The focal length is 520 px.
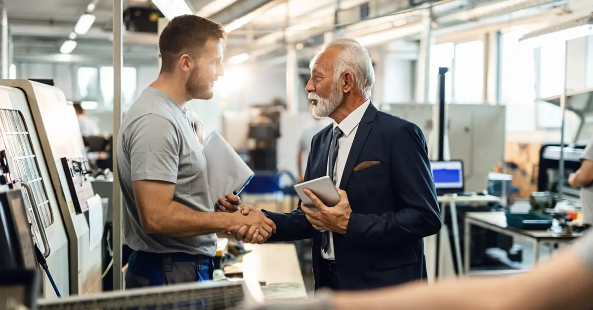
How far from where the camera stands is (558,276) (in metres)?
0.58

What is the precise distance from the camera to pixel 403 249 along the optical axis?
6.32 feet

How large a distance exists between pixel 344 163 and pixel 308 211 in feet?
0.80

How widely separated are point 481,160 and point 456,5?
2.32 m

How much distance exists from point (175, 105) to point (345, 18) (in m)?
5.88

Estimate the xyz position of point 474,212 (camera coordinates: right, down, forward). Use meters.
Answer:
(1.81, 0.59, 5.28)

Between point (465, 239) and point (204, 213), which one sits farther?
point (465, 239)

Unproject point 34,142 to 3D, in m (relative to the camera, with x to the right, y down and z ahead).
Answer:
(-1.03, -0.05, 2.04)

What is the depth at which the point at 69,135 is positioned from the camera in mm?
2492

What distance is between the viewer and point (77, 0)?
364 inches

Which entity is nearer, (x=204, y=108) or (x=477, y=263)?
(x=477, y=263)

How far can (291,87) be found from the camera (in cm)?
1102

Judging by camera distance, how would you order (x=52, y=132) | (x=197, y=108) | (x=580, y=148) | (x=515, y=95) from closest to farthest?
1. (x=52, y=132)
2. (x=580, y=148)
3. (x=197, y=108)
4. (x=515, y=95)

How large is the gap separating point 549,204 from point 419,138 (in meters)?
3.44

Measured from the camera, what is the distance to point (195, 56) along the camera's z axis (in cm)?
192

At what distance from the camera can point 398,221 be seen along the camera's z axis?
1.84 metres

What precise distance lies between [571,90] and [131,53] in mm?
10344

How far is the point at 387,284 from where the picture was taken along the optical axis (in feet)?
6.18

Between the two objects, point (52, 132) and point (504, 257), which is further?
point (504, 257)

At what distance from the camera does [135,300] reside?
2.95 feet

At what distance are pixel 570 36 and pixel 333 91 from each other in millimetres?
3229

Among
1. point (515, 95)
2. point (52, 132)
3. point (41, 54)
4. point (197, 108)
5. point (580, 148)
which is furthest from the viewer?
point (41, 54)

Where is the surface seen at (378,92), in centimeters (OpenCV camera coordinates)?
(198, -153, 1259)
